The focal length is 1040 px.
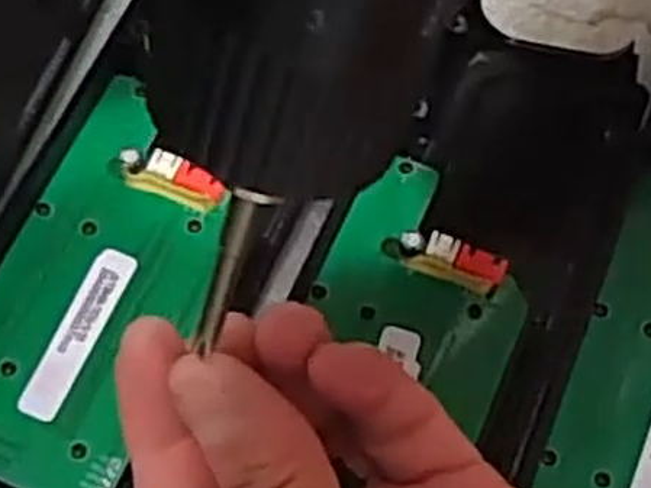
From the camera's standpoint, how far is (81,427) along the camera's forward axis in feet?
0.830

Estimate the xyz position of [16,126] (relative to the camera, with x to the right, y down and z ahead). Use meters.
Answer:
(-0.088, -0.033, 0.297)

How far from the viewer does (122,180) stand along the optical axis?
0.933 feet

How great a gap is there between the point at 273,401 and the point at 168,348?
2.0 centimetres

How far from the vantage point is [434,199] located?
291 mm

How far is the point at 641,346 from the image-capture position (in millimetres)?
274

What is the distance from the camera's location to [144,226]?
28.0cm

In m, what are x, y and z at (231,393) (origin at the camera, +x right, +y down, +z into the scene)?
(-0.015, 0.024, 0.166)

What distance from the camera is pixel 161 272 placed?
275 millimetres

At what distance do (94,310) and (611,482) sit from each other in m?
0.137

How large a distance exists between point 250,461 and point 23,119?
0.167 meters

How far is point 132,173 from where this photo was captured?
0.283 metres

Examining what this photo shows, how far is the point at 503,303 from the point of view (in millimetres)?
277

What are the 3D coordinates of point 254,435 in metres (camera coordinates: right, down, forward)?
(-0.011, 0.031, 0.165)

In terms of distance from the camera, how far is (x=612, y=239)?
11.45 inches

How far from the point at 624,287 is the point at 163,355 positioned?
0.505ft

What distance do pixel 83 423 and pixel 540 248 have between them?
13.1 cm
